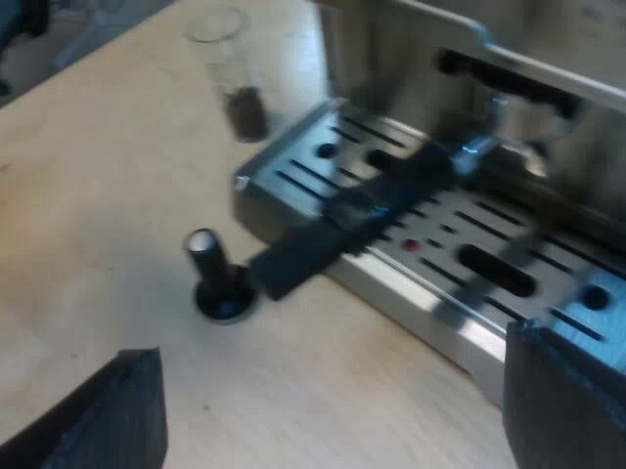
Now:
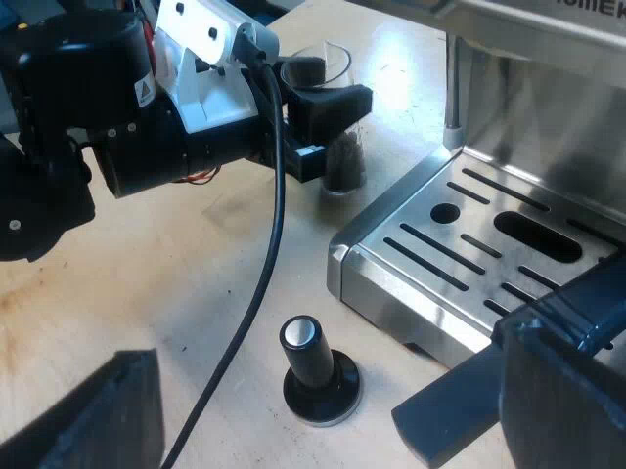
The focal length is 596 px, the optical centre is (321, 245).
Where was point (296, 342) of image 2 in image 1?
[197, 248]
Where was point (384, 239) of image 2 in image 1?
[276, 172]
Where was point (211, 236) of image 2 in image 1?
[133, 178]
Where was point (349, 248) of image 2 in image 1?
[248, 180]
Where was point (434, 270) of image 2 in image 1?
[314, 195]
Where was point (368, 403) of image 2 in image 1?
[262, 304]
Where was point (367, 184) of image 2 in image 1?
[272, 133]
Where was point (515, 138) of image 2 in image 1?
[382, 90]
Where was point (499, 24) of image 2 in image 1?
out of view
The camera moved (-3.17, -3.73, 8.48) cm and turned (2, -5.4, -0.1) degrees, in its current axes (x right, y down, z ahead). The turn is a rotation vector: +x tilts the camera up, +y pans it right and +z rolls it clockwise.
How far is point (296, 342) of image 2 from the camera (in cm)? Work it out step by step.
In image 1: (197, 248)
Lens distortion: small
Corrected for the turn = (197, 248) rotated by (-2, 5.4, 0.1) degrees = (255, 268)
Parallax in y = 268 - 342 = -74 px
Pixels from centre = 268 - 245 = 23 px
Depth = (focal length × move down - pixels from centre × move ahead) / parallax = (596 × (-3.73) - 23 × 8.48) / (-74) = (-2223.08 - 195.04) / (-74) = -2418.12 / (-74) = 32.7 cm
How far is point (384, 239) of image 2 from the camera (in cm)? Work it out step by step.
In image 1: (276, 172)
Lens distortion: small
Corrected for the turn = (276, 172) rotated by (-2, 5.4, 0.1) degrees = (332, 193)
Parallax in x = 332 - 384 = -52 px
Pixels from centre = 332 - 321 = 11 px
Depth = (focal length × move right - pixels from centre × move ahead) / parallax = (596 × (-3.17) - 11 × 8.48) / (-52) = (-1889.32 - 93.28) / (-52) = -1982.6 / (-52) = 38.1 cm
